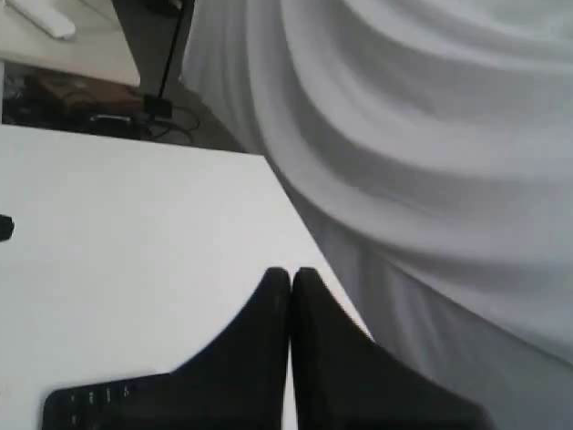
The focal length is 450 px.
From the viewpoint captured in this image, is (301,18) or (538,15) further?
(301,18)

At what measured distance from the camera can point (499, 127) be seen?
1.088 m

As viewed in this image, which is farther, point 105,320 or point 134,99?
point 134,99

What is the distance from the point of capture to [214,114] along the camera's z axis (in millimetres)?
2316

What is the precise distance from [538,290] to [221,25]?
1816 mm

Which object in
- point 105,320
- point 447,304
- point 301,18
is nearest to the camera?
point 105,320

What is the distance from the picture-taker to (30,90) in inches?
89.95

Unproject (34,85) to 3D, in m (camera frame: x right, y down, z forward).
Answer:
(-1.301, -0.670, 2.311)

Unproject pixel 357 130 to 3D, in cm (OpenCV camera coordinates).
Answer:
(22.8, -27.1, 143.2)

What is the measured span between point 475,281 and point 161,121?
2.284 meters

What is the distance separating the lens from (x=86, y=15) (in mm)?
1573

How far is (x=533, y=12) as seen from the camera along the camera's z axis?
3.318 feet

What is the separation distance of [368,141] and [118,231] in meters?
0.862

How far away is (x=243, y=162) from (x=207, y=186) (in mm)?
174

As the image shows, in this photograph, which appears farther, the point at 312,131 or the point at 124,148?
the point at 312,131

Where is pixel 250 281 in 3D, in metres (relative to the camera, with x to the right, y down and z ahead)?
(-0.066, 0.119, 0.812)

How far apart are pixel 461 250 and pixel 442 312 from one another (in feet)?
0.646

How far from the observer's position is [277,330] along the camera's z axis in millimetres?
85

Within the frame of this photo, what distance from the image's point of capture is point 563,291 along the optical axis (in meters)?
0.994

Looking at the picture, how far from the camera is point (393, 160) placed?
133.0cm

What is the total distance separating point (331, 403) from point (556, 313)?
1.138 m

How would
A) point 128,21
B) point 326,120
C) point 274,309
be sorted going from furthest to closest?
point 128,21 > point 326,120 > point 274,309

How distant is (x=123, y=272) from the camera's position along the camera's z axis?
71.7 centimetres
